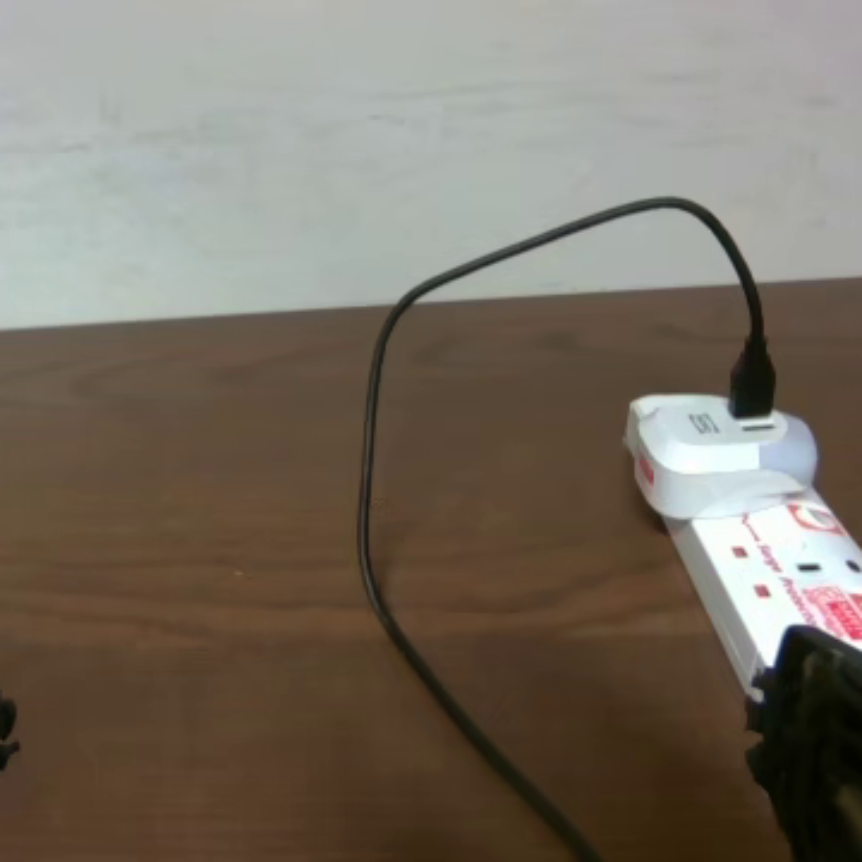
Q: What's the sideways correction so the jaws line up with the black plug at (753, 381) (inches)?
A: right 6 in
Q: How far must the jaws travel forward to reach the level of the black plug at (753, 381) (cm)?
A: ~23 cm
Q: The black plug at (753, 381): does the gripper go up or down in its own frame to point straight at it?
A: down
